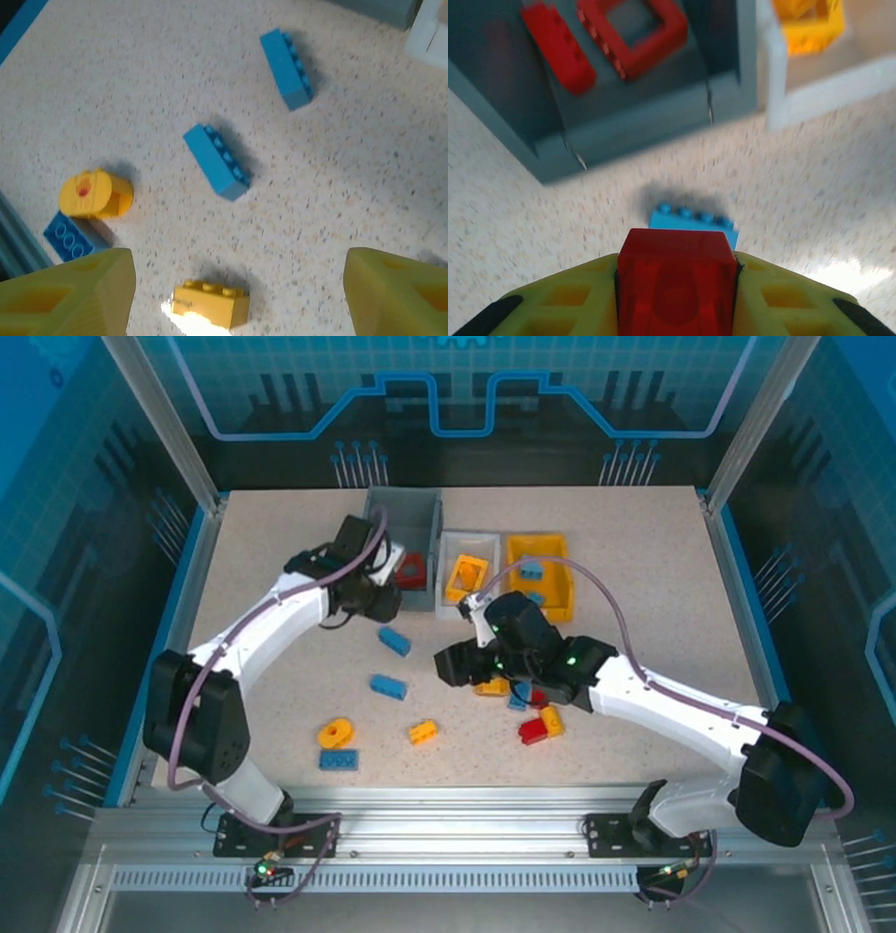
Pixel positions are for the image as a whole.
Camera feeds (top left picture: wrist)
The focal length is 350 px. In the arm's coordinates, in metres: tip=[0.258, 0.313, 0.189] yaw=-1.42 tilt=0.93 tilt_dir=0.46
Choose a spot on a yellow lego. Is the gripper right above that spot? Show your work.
Yellow lego: at (210, 304)
Where the gripper would land: (333, 277)
Error right in the image ≈ -0.079 m
Error up in the image ≈ -0.017 m
Image right, in the arm's axes = (cos(yaw), sin(yaw)) = (cos(-1.42), sin(-1.42)) = (0.150, -0.989)
Image up, in the arm's axes = (-sin(yaw), cos(yaw)) = (0.989, 0.150)
Move = error right × image right + error up × image up = -0.079 × (0.150, -0.989) + (-0.017) × (0.989, 0.150) = (-0.029, 0.076) m
Target = tip + move = (0.258, 0.313) + (-0.029, 0.076) = (0.229, 0.389) m
Length of the move = √((-0.029)² + 0.076²) = 0.081 m
Lined up (within 0.02 m)? 0.081 ≥ 0.02, so no
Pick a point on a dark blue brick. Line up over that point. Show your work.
Dark blue brick: at (70, 236)
Where the gripper would land: (333, 277)
Error right in the image ≈ -0.231 m
Error up in the image ≈ 0.037 m
Image right, in the arm's axes = (cos(yaw), sin(yaw)) = (cos(-1.42), sin(-1.42)) = (0.150, -0.989)
Image up, in the arm's axes = (-sin(yaw), cos(yaw)) = (0.989, 0.150)
Move = error right × image right + error up × image up = -0.231 × (0.150, -0.989) + 0.037 × (0.989, 0.150) = (0.002, 0.234) m
Target = tip + move = (0.258, 0.313) + (0.002, 0.234) = (0.260, 0.547) m
Length of the move = √(0.002² + 0.234²) = 0.234 m
Lined up to begin with (within 0.02 m)? 0.234 ≥ 0.02, so no
